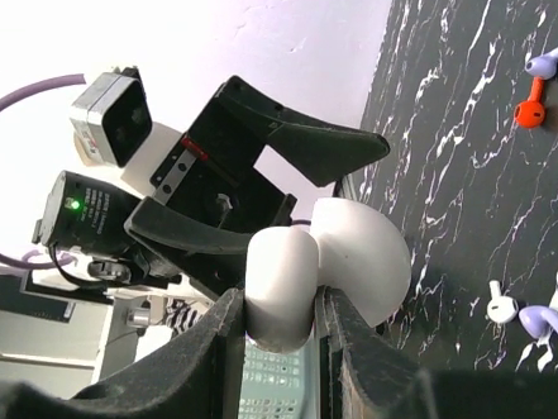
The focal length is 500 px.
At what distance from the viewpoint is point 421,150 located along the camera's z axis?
0.480 metres

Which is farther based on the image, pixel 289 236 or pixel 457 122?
pixel 457 122

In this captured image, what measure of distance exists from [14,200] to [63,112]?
204 millimetres

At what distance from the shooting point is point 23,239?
0.949 m

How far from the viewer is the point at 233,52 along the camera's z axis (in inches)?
30.49

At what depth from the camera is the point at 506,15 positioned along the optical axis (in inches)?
13.62

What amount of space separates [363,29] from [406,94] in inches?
9.07

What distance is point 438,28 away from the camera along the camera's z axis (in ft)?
1.599

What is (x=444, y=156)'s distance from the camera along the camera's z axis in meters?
0.418

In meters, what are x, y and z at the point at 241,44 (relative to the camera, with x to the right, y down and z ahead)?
(-0.056, -0.247, 0.769)

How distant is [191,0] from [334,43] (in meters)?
0.216

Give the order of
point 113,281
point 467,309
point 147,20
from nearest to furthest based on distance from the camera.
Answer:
point 467,309 < point 113,281 < point 147,20

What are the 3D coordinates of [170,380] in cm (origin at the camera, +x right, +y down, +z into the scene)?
(-1.7, 2.7, 7.7)

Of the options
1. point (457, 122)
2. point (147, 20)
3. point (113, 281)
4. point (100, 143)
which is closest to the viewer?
point (100, 143)

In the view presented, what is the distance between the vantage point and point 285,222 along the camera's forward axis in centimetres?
35.8

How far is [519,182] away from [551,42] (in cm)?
8.2

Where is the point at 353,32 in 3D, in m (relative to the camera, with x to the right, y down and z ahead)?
(0.112, -0.263, 0.749)

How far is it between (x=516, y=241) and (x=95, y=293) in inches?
20.10

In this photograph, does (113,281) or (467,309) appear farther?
(113,281)

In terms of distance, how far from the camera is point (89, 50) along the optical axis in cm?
77.9

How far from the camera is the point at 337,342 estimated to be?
3.80 inches

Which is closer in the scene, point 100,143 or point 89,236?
point 100,143

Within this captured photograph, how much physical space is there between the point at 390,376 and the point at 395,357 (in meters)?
0.011
